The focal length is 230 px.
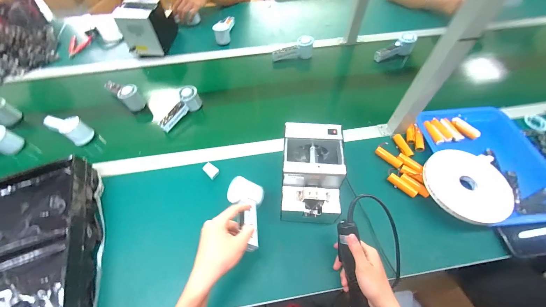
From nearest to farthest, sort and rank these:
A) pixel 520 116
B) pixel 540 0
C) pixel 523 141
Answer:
pixel 523 141 < pixel 520 116 < pixel 540 0

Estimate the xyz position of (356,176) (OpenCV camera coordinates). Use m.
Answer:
(0.232, 0.063, 0.651)

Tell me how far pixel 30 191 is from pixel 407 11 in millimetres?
1487

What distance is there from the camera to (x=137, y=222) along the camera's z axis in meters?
0.562

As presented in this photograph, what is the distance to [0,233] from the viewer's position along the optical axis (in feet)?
1.688

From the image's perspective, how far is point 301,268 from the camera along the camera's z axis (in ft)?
1.662

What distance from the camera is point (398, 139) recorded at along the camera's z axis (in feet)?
2.132

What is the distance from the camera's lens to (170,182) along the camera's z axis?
23.76 inches

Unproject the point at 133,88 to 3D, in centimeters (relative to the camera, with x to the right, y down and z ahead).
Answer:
(-42.9, -19.9, 71.8)

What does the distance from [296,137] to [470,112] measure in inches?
22.18

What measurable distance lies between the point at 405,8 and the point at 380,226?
1054mm

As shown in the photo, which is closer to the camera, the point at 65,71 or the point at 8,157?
the point at 8,157

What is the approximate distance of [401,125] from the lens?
0.646 metres

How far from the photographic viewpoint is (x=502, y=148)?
626mm

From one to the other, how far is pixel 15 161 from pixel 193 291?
2.389ft

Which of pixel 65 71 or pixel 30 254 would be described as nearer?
pixel 30 254

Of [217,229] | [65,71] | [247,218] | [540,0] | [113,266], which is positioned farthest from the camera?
[540,0]

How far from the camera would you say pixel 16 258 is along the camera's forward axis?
48.3 centimetres

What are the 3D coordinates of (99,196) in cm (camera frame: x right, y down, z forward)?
(-43.0, 10.6, 57.7)

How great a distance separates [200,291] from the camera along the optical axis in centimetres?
36.8

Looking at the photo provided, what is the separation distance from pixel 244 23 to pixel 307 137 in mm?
796

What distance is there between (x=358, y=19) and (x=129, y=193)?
3.025 ft

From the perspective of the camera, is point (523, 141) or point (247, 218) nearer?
point (247, 218)
